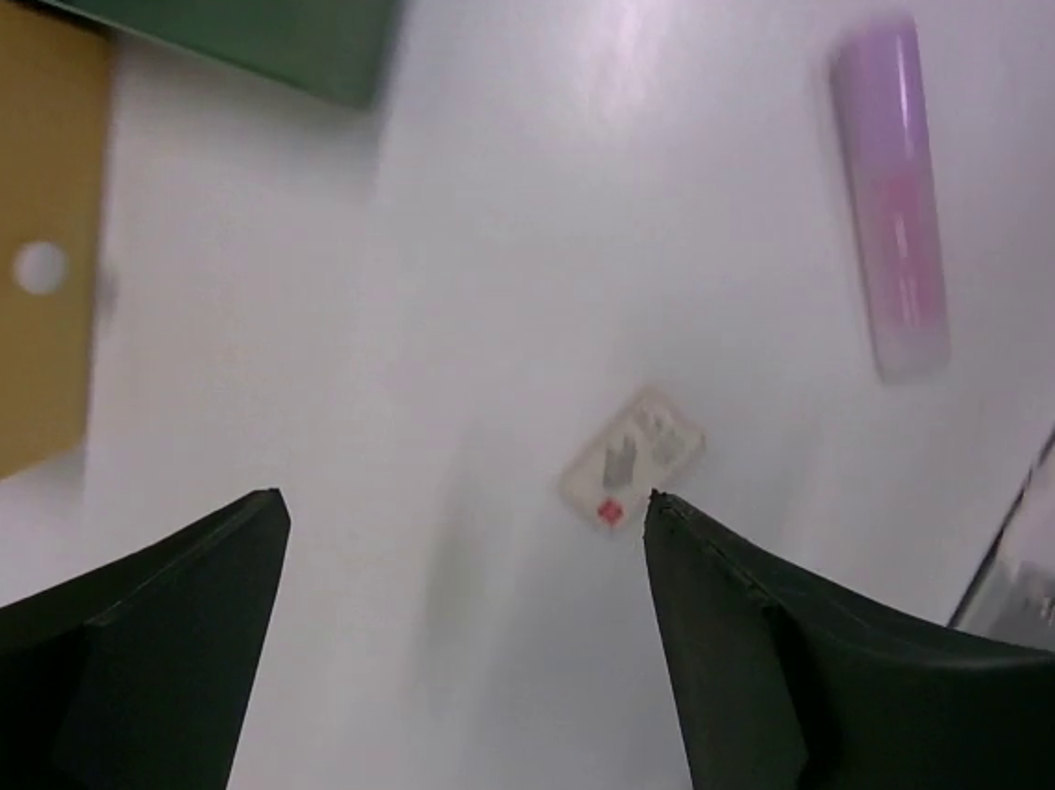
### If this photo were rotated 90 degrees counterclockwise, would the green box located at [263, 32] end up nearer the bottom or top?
bottom

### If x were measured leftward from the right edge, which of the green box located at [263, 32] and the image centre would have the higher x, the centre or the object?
the object

